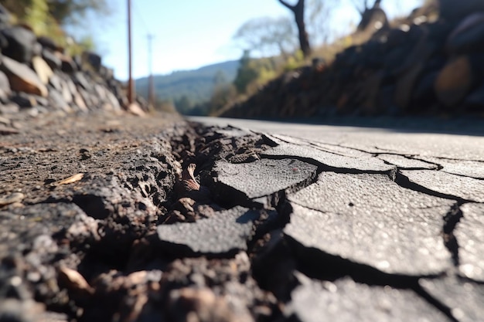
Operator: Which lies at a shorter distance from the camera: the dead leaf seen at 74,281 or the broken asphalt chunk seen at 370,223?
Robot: The nearer one is the dead leaf.
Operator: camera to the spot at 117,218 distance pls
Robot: About 43.6 cm.
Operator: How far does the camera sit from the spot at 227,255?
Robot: Its depth is about 39.1 cm.
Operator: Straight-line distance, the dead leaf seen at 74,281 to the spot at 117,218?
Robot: Best guess: 8.5 cm.
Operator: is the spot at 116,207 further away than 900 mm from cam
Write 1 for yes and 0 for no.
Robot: 0
